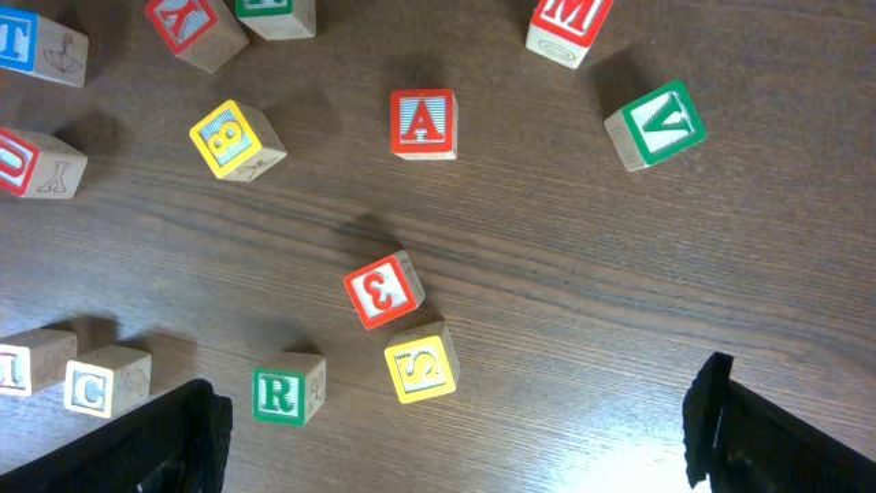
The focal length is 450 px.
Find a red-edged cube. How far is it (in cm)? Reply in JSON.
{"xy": [424, 115], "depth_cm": 21.4}
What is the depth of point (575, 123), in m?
0.23
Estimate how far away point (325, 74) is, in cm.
24.9
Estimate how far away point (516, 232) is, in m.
0.24
